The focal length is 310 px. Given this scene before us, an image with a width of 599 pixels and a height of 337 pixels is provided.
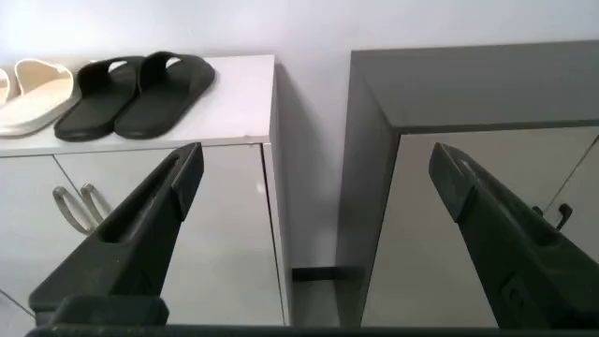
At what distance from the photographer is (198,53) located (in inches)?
20.84

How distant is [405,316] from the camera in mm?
647

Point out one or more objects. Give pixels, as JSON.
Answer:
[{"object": "black slippers", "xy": [136, 86]}, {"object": "white cabinet", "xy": [234, 103]}]
